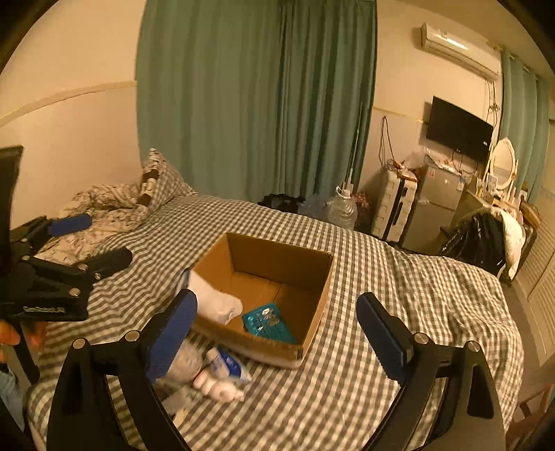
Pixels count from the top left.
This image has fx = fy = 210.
<question>For this image, is the teal blister pack at pixel <269, 324> less than 300 mm away from the camera? Write 1 for yes and 0 for no.</question>
<answer>0</answer>
<question>Report the depth value at the point at <408, 362>.</question>
<answer>62 mm</answer>
<question>Can you measure the teal blister pack at pixel <269, 324> to the blue label at pixel <228, 364>?</question>
<answer>117 mm</answer>
